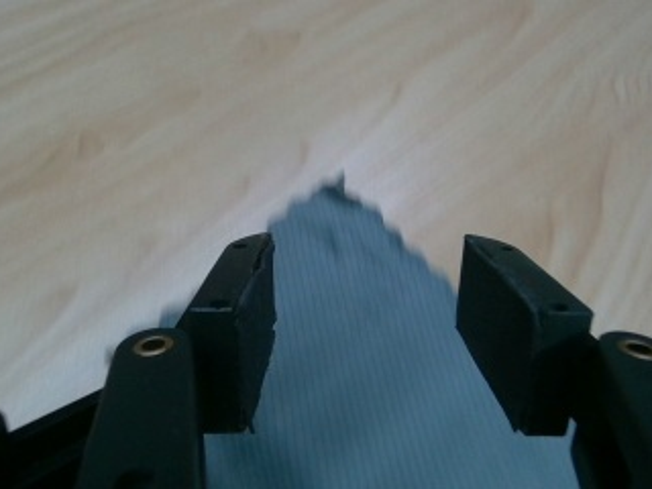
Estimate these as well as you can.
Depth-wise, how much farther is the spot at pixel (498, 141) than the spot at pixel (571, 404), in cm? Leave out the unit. 15.8
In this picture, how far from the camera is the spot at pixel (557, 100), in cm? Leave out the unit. 24.0
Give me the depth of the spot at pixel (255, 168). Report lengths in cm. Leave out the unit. 20.3
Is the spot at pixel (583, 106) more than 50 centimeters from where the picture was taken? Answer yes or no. no
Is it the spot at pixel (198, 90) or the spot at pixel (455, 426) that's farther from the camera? spot at pixel (198, 90)
